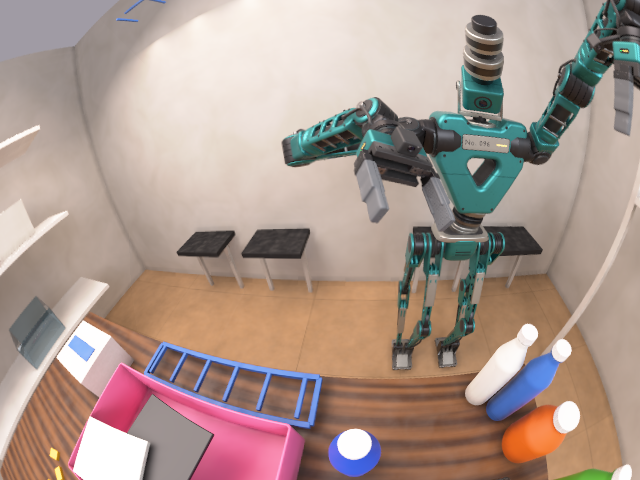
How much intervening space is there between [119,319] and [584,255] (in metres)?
3.984

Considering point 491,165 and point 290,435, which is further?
point 491,165

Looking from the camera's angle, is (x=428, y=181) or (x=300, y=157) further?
(x=300, y=157)

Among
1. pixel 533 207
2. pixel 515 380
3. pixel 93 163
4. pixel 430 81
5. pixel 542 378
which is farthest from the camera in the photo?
pixel 93 163

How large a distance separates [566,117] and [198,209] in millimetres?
2107

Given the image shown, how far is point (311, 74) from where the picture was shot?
1.103 metres

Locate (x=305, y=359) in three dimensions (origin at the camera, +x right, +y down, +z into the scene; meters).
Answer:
(-0.088, 0.721, 1.343)

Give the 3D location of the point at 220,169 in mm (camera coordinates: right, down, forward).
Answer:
(-677, -480, 1511)

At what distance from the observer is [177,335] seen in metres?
1.547

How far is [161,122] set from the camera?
135.2 centimetres

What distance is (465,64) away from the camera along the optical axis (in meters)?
0.393

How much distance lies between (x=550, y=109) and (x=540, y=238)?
1575mm

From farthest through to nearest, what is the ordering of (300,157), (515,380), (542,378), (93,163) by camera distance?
(93,163), (300,157), (515,380), (542,378)

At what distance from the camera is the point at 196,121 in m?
1.331

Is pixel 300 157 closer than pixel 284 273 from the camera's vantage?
Yes

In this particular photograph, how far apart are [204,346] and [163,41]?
2.154 metres

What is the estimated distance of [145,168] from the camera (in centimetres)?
158.7

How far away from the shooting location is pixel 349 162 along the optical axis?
1.362 meters

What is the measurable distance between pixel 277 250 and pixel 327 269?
0.511 meters

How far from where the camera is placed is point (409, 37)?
0.893m

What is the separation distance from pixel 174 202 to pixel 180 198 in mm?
90

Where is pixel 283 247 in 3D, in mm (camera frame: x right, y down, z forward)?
(-228, 47, 1504)

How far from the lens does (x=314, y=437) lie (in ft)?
1.313
